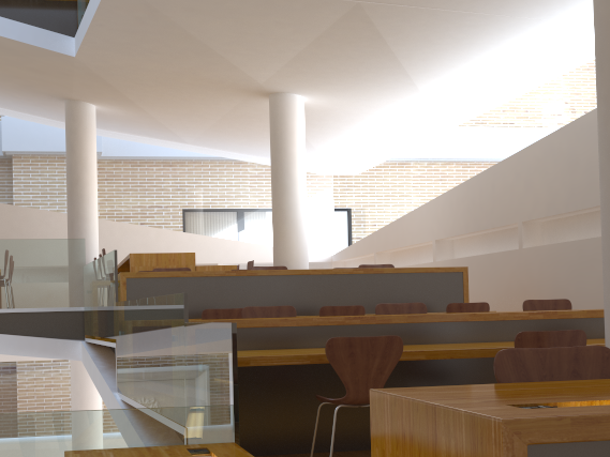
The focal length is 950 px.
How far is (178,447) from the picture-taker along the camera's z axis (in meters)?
4.10

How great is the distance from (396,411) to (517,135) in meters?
7.93

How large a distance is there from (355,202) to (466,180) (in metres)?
4.43

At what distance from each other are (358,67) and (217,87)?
2128 millimetres

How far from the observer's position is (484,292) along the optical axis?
10.3 m

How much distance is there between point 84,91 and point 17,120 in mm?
3007

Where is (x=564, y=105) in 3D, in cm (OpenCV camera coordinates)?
(236, -112, 895)

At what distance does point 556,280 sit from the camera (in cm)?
880

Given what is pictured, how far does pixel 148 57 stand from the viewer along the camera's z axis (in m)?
10.4

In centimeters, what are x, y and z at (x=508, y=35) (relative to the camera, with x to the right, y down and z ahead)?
(183, -173, 886)

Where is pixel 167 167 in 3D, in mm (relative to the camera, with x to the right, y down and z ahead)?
(-2250, -999, 15556)

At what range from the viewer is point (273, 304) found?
838 cm

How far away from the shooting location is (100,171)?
50.1 ft

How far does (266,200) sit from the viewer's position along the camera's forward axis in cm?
1593

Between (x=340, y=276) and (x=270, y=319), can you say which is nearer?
(x=270, y=319)

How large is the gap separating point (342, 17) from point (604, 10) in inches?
161

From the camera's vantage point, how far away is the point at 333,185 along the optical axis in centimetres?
1617

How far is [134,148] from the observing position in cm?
1545

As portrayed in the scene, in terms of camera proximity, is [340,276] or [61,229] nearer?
[340,276]

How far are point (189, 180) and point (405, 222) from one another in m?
4.52

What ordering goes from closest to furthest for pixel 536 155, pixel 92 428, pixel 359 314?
pixel 92 428 → pixel 359 314 → pixel 536 155

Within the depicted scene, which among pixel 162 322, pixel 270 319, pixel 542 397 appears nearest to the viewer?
pixel 542 397

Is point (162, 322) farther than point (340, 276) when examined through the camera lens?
No
